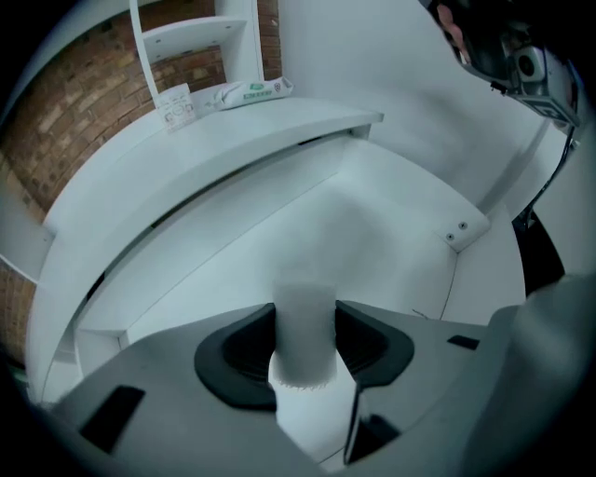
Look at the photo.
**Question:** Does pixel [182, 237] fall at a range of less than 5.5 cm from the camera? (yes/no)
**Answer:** No

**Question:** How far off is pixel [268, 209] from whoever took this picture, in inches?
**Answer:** 8.0 in

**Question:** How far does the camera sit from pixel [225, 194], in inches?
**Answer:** 5.5 in

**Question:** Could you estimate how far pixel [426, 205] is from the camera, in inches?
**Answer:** 7.4 in

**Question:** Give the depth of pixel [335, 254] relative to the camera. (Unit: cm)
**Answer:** 18.1 cm

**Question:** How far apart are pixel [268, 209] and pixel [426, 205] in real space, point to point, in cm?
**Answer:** 26.4 cm

